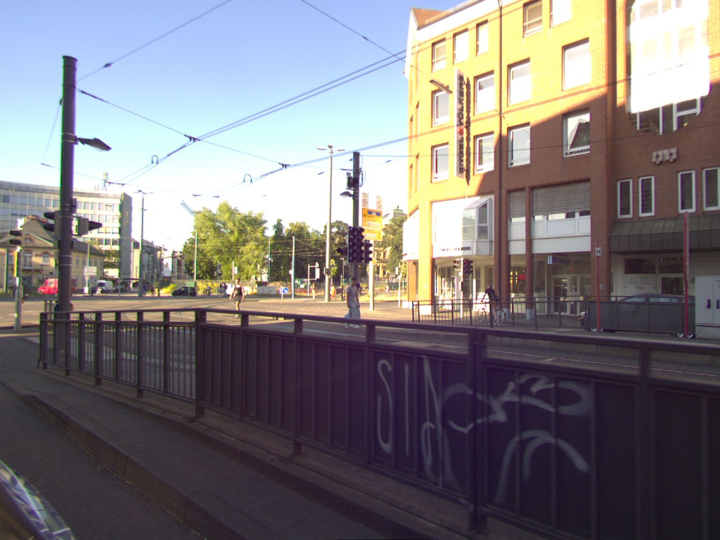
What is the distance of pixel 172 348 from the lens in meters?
11.0

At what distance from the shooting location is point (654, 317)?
419 inches

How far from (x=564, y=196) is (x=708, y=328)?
42.1 feet

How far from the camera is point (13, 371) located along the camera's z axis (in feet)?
26.6

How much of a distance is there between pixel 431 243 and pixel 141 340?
56.7ft

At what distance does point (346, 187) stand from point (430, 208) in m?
10.7

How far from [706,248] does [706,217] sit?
1549 millimetres

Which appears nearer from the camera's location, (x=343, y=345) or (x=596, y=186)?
(x=343, y=345)

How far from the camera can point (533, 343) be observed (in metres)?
10.5

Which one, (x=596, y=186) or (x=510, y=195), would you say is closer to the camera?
(x=596, y=186)

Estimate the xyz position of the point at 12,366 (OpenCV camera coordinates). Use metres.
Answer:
(-6.53, 1.76, 8.78)

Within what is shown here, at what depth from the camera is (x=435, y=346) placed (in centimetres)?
1164

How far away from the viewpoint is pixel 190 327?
17.8 metres

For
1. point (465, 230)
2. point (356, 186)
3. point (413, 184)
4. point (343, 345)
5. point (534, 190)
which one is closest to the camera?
point (343, 345)

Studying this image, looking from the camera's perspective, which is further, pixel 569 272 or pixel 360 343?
pixel 569 272

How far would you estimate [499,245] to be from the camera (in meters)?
23.3

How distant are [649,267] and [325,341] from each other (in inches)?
725

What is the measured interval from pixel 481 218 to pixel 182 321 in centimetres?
1581

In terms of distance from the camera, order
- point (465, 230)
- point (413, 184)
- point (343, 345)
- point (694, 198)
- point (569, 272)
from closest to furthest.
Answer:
1. point (343, 345)
2. point (694, 198)
3. point (465, 230)
4. point (569, 272)
5. point (413, 184)

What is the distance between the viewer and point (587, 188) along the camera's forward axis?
20.5 meters

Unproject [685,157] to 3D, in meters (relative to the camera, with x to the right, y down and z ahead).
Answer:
(13.86, -4.66, 18.48)

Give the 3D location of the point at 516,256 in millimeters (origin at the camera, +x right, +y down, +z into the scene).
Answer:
(8121, -676, 22867)

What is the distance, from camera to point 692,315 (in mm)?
10041
